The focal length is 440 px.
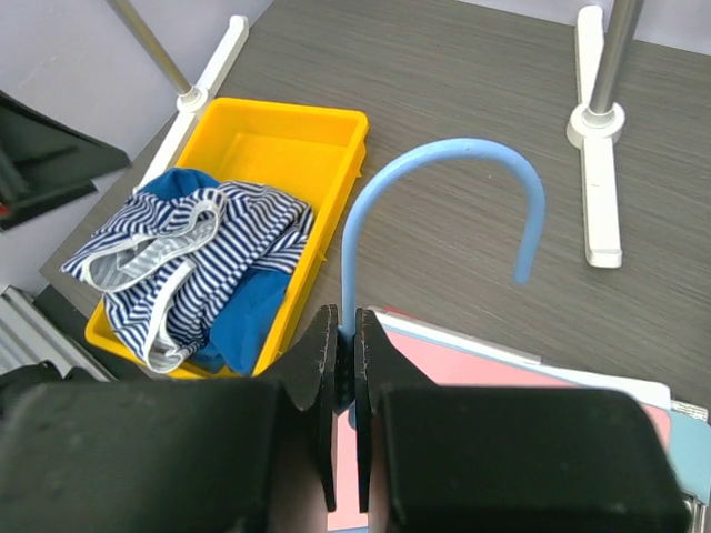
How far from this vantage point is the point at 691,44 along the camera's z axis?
0.541 metres

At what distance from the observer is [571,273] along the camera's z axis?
46.6cm

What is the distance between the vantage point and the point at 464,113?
583 millimetres

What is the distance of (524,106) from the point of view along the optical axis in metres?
0.565

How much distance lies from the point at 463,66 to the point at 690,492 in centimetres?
67.3

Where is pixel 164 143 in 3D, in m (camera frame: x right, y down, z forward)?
(-0.300, -0.191, 0.675)

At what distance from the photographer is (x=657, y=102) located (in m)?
0.522

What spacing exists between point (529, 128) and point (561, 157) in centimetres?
5.8

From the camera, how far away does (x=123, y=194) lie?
68.2cm

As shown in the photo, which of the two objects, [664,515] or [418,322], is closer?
[664,515]

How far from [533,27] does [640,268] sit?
0.383 metres

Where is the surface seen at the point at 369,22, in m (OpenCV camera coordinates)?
(0.020, -0.395, 0.701)

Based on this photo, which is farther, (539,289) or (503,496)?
(539,289)

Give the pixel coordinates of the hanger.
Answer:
(444, 150)

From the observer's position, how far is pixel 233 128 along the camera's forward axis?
653mm

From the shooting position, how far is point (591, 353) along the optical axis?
16.95 inches

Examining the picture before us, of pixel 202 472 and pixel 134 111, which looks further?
pixel 134 111

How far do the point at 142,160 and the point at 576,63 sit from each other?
0.661m
